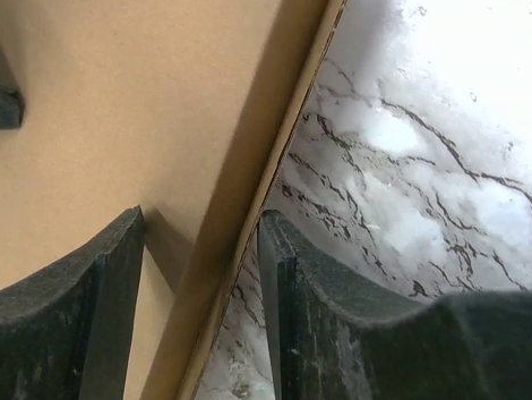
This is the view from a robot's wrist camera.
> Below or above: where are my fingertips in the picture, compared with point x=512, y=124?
below
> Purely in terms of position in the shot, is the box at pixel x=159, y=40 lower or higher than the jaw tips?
higher
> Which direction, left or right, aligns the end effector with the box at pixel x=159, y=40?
left
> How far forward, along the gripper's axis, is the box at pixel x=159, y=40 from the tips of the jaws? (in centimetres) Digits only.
4.1
